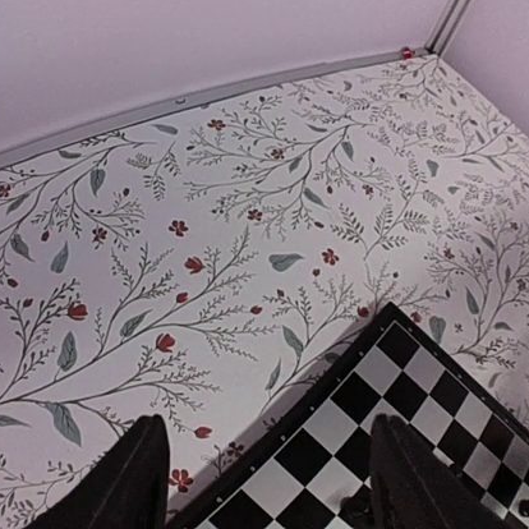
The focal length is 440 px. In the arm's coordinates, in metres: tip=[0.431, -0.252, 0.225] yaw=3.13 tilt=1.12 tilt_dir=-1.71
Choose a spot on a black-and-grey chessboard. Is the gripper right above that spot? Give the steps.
Black-and-grey chessboard: at (290, 481)
Spot straight below the gripper: (193, 480)
Error right in the image ~ 0.066 m
Error up in the image ~ 0.002 m
Image right, in the arm's axes = (cos(yaw), sin(yaw)) = (cos(3.13), sin(3.13)) = (-1.000, 0.012)
Image up, in the arm's axes = (-sin(yaw), cos(yaw)) = (-0.012, -1.000)
Move = error right * image right + error up * image up = 0.066 * (-1.000, 0.012) + 0.002 * (-0.012, -1.000) = (-0.066, -0.001) m
Target = tip + move = (0.431, -0.252) + (-0.066, -0.001) = (0.365, -0.253) m
Length of the move = sqrt((-0.066)**2 + (-0.001)**2) = 0.066 m
Lined up (within 0.02 m)? 0.066 >= 0.02, so no
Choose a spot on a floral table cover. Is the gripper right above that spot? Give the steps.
Floral table cover: at (176, 266)
Spot straight below the gripper: (193, 480)
Error right in the image ~ -0.026 m
Error up in the image ~ 0.173 m
Image right, in the arm's axes = (cos(yaw), sin(yaw)) = (cos(3.13), sin(3.13)) = (-1.000, 0.012)
Image up, in the arm's axes = (-sin(yaw), cos(yaw)) = (-0.012, -1.000)
Move = error right * image right + error up * image up = -0.026 * (-1.000, 0.012) + 0.173 * (-0.012, -1.000) = (0.024, -0.173) m
Target = tip + move = (0.431, -0.252) + (0.024, -0.173) = (0.455, -0.425) m
Length of the move = sqrt(0.024**2 + (-0.173)**2) = 0.175 m
Lined up (within 0.02 m)? 0.175 >= 0.02, so no
